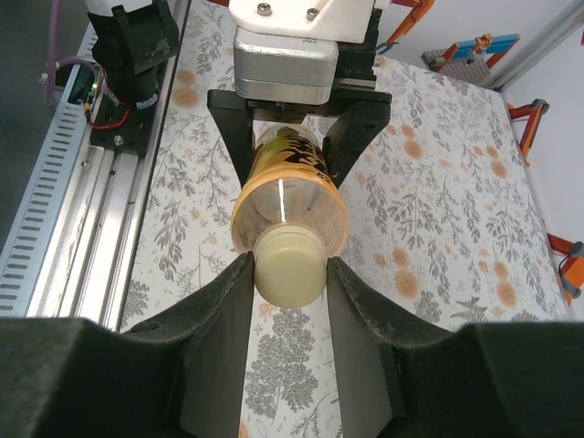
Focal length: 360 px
Tell me the distance from the camera to the spot at (472,211).
1: 44.9 cm
2: 64.6 cm
3: 31.2 cm
2
Depth check: which is nearer the camera, the spot at (541,290) or the pale yellow cap seen at (290,264)?
1: the spot at (541,290)
2: the pale yellow cap seen at (290,264)
2
Camera distance of the spot at (99,220)?
1: 43.3 cm
2: 129.2 cm
3: 74.8 cm
1
Tell me how far into the scene the spot at (144,168) sits, measured from the camera.
1: 47.9 cm
2: 32.7 cm
1
So how far away from us is the spot at (493,309) in this picture?
1: 57.0 cm
2: 446.1 cm
3: 113.2 cm
4: 224.7 cm
1
Is the separation between the spot at (477,142) and the camera under 33 cm?
1: No
2: Yes
1
The pale yellow cap seen at (290,264) is how far from the spot at (477,142)?
1: 72.4 cm
2: 116.0 cm
3: 45.2 cm
4: 185.9 cm
1
What's the depth to the spot at (254,84)?
1: 14.9 cm
2: 28.4 cm
1
